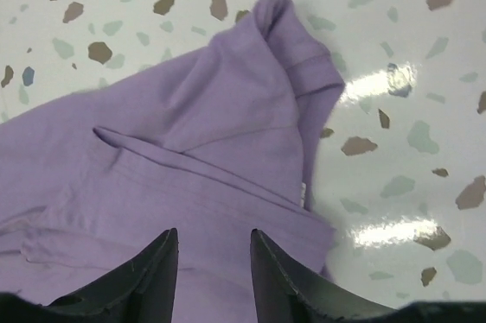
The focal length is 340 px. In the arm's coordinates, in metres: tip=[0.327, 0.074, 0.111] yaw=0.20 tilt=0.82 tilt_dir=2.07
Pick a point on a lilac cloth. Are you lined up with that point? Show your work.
Lilac cloth: at (198, 146)
Spot straight below the gripper: (254, 209)
Error right in the image: about -0.041 m
Error up in the image: about 0.044 m
Image right, in the arm's axes = (cos(yaw), sin(yaw)) = (cos(0.20), sin(0.20)) = (0.980, 0.199)
Image up, in the arm's axes = (-sin(yaw), cos(yaw)) = (-0.199, 0.980)
Move = error right * image right + error up * image up = -0.041 * (0.980, 0.199) + 0.044 * (-0.199, 0.980) = (-0.049, 0.035) m
New position = tip + move = (0.327, 0.074) + (-0.049, 0.035) = (0.278, 0.109) m
Length of the move = sqrt((-0.049)^2 + 0.035^2) = 0.060 m
Lined up (within 0.02 m)? 0.060 >= 0.02, so no
